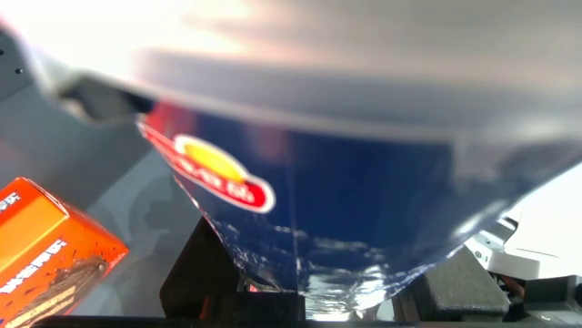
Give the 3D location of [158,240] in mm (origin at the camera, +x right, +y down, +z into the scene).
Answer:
(-114, 64, 261)

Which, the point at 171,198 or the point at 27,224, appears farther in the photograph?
the point at 171,198

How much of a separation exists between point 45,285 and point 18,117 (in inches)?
8.00

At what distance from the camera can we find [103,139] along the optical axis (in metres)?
0.294

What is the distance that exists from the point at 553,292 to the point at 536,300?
15 mm

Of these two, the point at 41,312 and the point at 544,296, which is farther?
the point at 544,296

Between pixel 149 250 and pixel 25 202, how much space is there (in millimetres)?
108

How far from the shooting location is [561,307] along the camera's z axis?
0.761 ft

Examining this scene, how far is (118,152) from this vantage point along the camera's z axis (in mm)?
291

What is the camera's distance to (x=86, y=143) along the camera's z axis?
0.289 metres

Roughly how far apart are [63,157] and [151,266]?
136 mm

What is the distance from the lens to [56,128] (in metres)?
0.291

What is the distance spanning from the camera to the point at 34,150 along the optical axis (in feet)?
0.908

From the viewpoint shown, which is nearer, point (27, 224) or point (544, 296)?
point (27, 224)

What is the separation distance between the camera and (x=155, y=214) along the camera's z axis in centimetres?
27.0

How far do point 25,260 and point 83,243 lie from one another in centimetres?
3.2

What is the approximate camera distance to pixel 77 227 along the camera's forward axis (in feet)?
0.573

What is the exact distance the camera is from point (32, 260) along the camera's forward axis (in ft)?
0.519

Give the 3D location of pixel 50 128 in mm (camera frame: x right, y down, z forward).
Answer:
(-232, -37, 290)

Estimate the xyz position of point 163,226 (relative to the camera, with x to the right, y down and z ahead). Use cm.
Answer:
(-11.3, 5.3, 26.7)

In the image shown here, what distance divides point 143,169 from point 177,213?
0.188ft
